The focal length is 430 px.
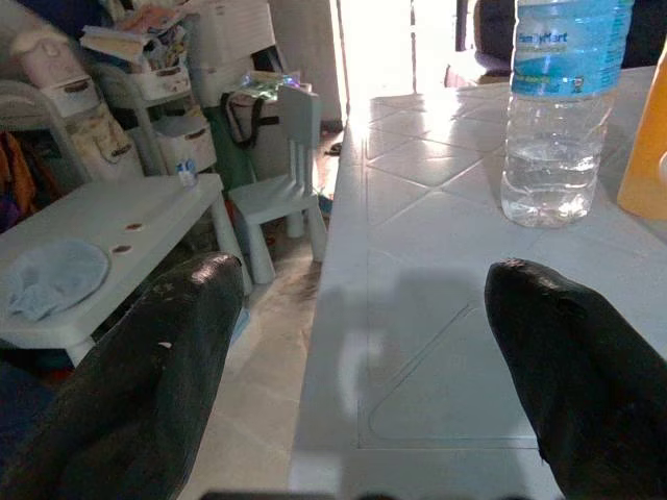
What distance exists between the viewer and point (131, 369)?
0.061 meters

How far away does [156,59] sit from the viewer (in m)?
1.305

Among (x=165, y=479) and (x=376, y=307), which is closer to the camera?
(x=165, y=479)

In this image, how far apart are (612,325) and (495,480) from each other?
0.120 metres

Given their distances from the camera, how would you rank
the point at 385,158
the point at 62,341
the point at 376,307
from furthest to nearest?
the point at 62,341, the point at 385,158, the point at 376,307

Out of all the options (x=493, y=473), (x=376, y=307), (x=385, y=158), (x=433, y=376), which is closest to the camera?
(x=493, y=473)

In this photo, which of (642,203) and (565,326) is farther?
(642,203)

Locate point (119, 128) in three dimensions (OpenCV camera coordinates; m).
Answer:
(-0.697, -0.389, 1.352)

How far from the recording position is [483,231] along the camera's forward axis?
0.307 m

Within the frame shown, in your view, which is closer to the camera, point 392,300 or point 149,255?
point 392,300

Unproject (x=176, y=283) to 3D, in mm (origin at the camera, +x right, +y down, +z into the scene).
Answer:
(-30, 6, 79)

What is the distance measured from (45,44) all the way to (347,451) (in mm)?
1487

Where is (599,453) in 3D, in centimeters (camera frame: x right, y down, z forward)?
(4.0, 3.1, 6.3)

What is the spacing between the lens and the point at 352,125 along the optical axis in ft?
1.908

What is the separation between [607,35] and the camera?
0.234 meters

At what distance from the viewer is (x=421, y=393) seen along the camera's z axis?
196 mm

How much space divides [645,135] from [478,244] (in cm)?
13.4

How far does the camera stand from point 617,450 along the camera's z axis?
0.199 feet

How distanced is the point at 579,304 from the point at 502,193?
258 mm

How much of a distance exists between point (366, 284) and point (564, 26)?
7.33 inches

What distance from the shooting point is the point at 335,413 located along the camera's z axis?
0.629 feet

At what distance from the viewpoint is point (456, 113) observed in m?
0.579

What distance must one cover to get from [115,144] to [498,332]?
4.826 feet
